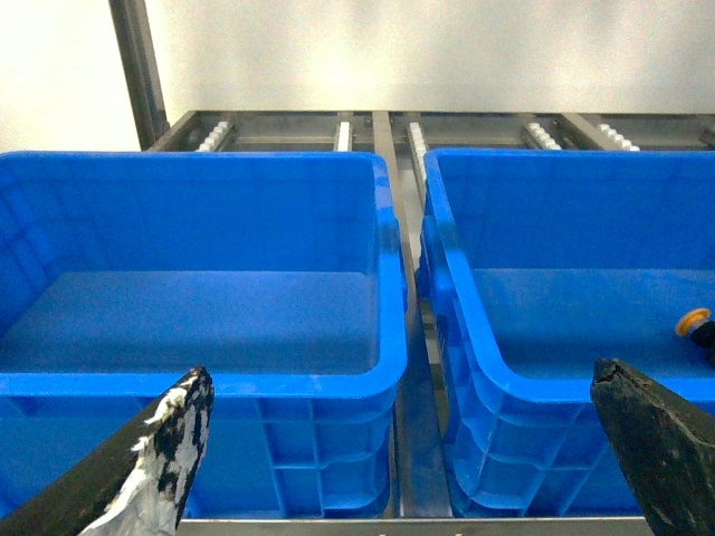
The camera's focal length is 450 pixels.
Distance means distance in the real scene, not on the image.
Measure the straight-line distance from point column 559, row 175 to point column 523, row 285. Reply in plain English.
0.137 m or so.
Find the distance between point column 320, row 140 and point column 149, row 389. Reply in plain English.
Roughly 0.946 m.
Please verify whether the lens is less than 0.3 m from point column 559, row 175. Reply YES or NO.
NO
